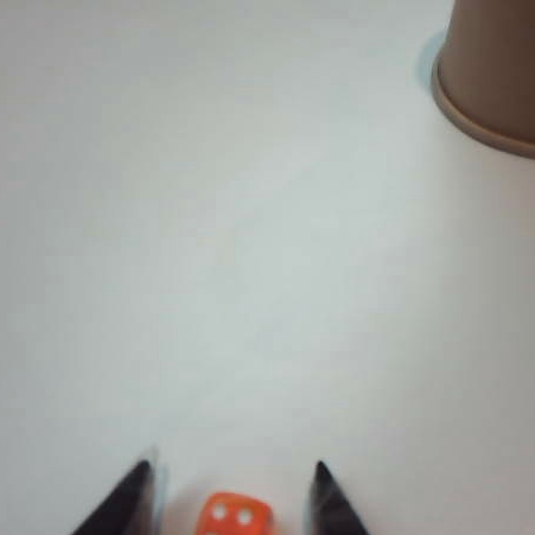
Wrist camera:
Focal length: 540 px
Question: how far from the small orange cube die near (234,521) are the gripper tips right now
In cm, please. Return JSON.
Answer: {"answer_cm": 0.6}

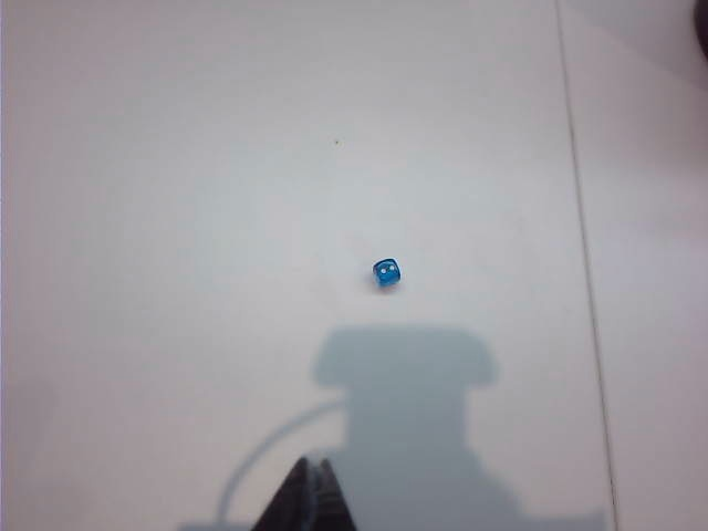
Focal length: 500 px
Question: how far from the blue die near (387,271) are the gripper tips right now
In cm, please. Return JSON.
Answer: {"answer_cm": 16.8}

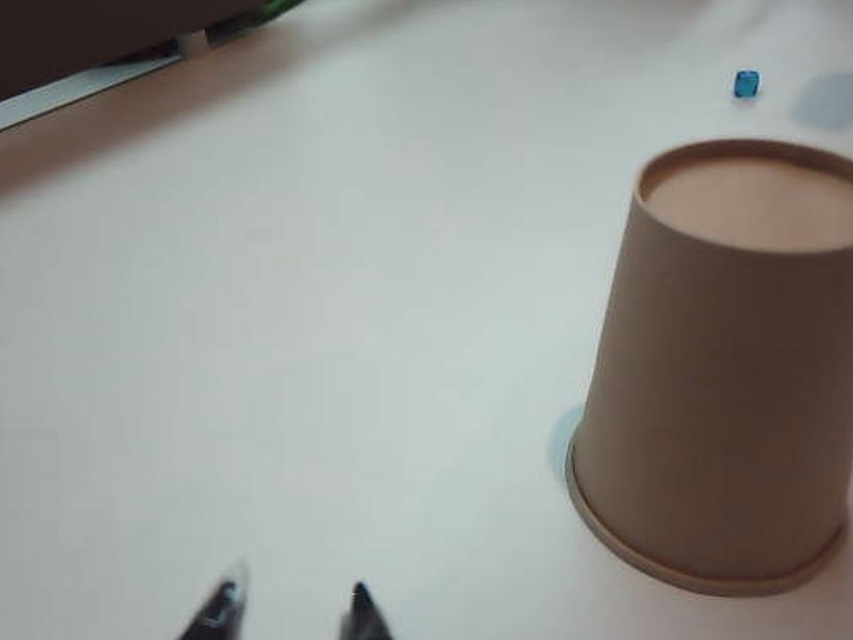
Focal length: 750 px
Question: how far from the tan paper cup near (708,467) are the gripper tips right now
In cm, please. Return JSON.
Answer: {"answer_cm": 11.9}

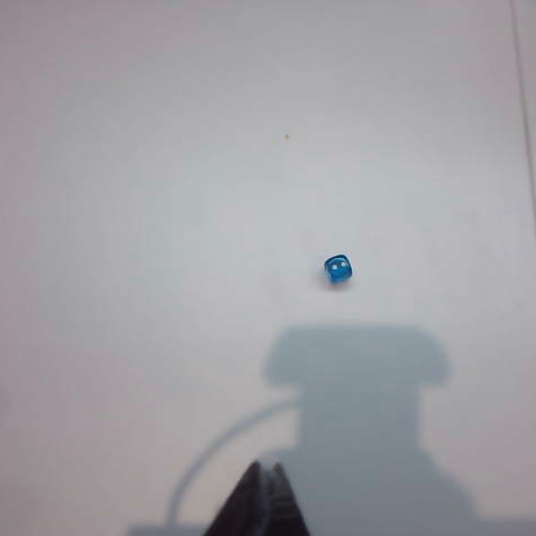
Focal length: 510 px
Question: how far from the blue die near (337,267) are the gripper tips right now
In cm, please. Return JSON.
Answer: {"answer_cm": 16.7}

